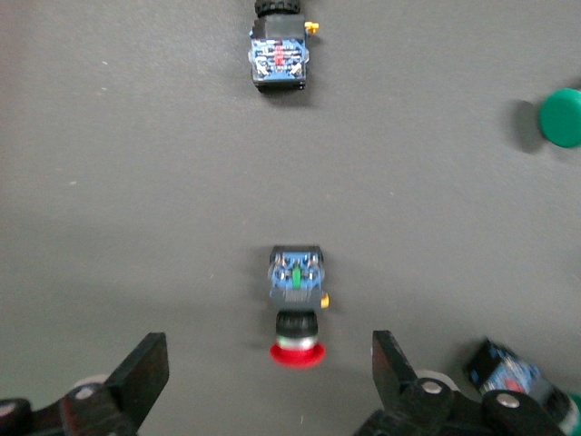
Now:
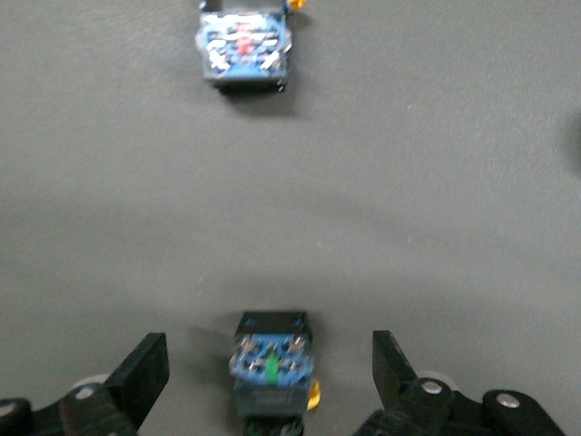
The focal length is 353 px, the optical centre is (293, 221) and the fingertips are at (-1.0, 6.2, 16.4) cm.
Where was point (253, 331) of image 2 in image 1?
[282, 250]
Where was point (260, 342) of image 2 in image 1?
[287, 259]
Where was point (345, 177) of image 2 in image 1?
[346, 149]
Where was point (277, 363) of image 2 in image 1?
[300, 273]
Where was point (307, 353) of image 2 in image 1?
[320, 268]
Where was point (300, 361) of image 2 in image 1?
[316, 271]
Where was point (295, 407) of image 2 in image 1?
[312, 304]
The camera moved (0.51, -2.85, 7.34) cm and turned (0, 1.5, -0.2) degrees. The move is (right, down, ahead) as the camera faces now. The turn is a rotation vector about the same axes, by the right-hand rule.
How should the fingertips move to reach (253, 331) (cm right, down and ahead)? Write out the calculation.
Same point in image 1: (282, 250)
Lens distortion: small
With the camera's turn undone = (282, 250) rotated by (0, -1.5, 0.2) degrees = (273, 250)
Parallax in y = 250 - 331 = -81 px
Pixels from centre = 250 - 221 = 29 px
Depth = (focal length * move down - pixels from centre * move ahead) / parallax = (353 * (-2.85) - 29 * 7.34) / (-81) = (-1006.05 - 212.86) / (-81) = -1218.91 / (-81) = 15.0 cm
Right of the camera = (x - centre x) * depth / focal length = (253 - 293) * 15.0 / 353 = -1.7 cm
Down from the camera = (y - centre y) * depth / focal length = (331 - 221) * 15.0 / 353 = 4.7 cm
From the fingertips = (right, down, depth) - fingertips = (-1.7, 4.7, 15.0) - (-1.0, 6.2, 16.4) = (-0.7, -1.5, -1.4) cm
Would closing now pinch that exact spot? maybe
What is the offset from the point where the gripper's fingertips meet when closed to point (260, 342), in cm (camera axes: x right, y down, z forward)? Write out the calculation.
Same point in image 1: (287, 259)
Lens distortion: small
With the camera's turn undone = (287, 259) rotated by (0, -1.5, 0.2) degrees = (278, 259)
Parallax in y = 259 - 342 = -83 px
Pixels from centre = 259 - 221 = 38 px
Depth = (focal length * move down - pixels from centre * move ahead) / parallax = (353 * (-2.85) - 38 * 7.34) / (-83) = (-1006.05 - 278.92) / (-83) = -1284.97 / (-83) = 15.5 cm
Right of the camera = (x - centre x) * depth / focal length = (260 - 293) * 15.5 / 353 = -1.4 cm
Down from the camera = (y - centre y) * depth / focal length = (342 - 221) * 15.5 / 353 = 5.3 cm
From the fingertips = (right, down, depth) - fingertips = (-1.4, 5.3, 15.5) - (-1.0, 6.2, 16.4) = (-0.4, -0.9, -0.9) cm
Would closing now pinch that exact spot? yes
